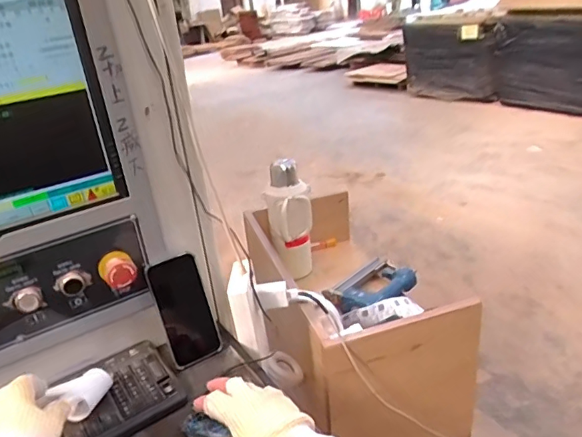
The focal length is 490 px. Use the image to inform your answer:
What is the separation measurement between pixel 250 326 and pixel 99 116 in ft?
1.209

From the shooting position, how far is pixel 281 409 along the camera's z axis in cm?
57.6

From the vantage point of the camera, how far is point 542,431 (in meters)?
1.765

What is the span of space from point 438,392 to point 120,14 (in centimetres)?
78.2

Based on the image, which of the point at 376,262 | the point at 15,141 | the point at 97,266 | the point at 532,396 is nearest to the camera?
the point at 15,141

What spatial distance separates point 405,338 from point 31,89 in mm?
664

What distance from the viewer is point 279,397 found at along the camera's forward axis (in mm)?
602

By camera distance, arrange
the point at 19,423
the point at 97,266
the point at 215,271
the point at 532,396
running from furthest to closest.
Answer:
the point at 532,396, the point at 215,271, the point at 97,266, the point at 19,423

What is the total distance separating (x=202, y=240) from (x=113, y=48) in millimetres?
306

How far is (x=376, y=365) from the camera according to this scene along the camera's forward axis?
836 mm

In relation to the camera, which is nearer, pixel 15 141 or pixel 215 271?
pixel 15 141

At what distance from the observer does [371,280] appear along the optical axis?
1.143 meters

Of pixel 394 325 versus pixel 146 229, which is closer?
pixel 146 229

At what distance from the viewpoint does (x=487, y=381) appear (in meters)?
1.912

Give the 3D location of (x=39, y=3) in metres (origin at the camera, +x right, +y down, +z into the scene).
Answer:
(-0.280, -0.239, 0.547)

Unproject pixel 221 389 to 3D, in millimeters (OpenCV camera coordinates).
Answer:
(-85, 207, 598)

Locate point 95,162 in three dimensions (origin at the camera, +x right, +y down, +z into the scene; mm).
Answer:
(-252, -73, 635)

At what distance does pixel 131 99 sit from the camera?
2.098 feet

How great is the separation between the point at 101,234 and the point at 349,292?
578mm

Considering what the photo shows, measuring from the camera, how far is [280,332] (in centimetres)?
109.5

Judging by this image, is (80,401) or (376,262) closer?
(80,401)

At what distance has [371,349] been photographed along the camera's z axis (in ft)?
2.704

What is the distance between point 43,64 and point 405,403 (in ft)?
2.494
